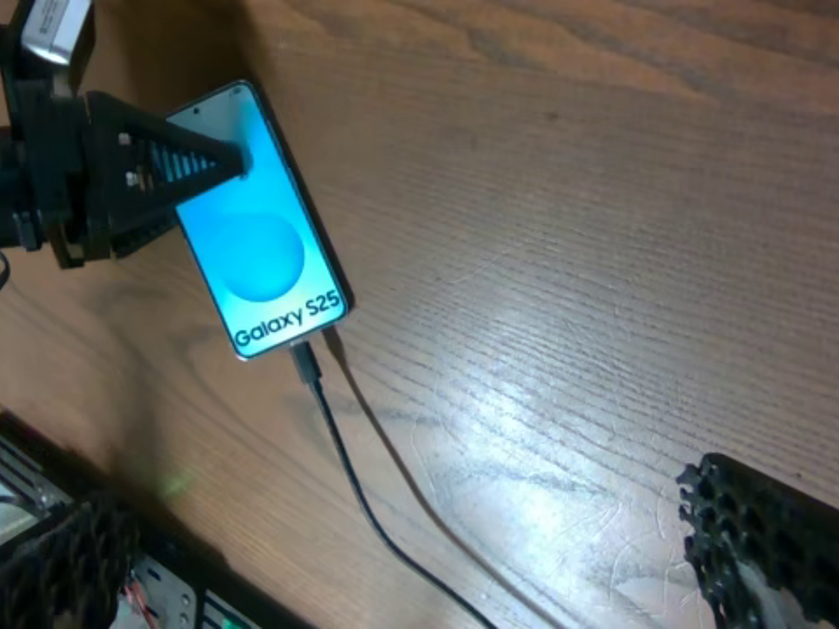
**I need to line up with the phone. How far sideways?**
My estimate is 7.4 centimeters to the left.

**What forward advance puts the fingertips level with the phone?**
I'd say 23.4 centimeters.

